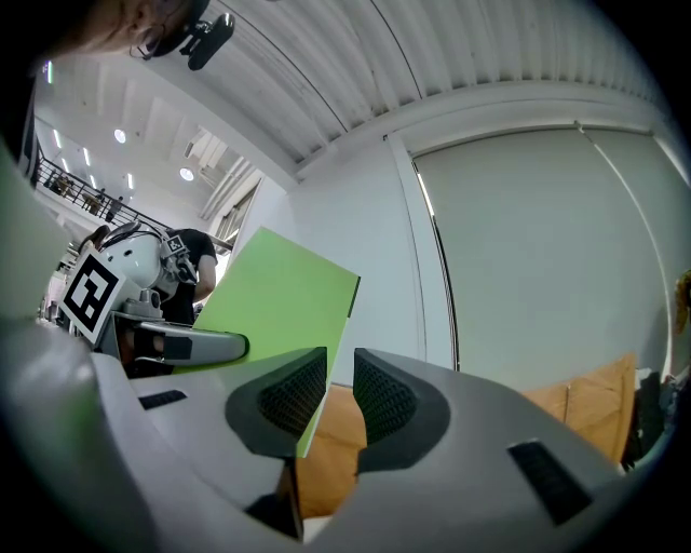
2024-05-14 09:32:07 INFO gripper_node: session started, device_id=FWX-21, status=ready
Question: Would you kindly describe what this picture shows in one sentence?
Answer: A fisheye view shows a gripper's two dark, textured fingertips in front of a flat green item, with another device bearing a black-and-white marker on the left and a pale interior with a ribbed ceiling behind.

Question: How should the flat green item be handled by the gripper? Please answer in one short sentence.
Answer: It should be held gently but firmly by an edge so that it does not bend or slip.

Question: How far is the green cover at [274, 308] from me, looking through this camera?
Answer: 6.8 in, roughly.

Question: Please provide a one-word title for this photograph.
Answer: Workspace

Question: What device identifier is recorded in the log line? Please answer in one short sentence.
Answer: The recorded device identifier is FWX-21.

